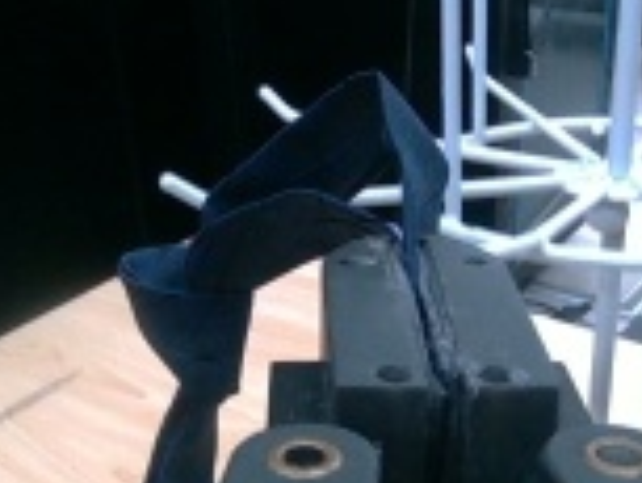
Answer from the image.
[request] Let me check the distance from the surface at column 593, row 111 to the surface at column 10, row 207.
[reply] Roughly 1345 millimetres
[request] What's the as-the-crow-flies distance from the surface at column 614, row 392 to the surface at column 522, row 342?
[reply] Roughly 419 millimetres
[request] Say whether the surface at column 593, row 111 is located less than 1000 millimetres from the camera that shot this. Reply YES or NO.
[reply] NO
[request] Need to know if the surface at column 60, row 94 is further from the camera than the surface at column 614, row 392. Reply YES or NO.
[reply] YES
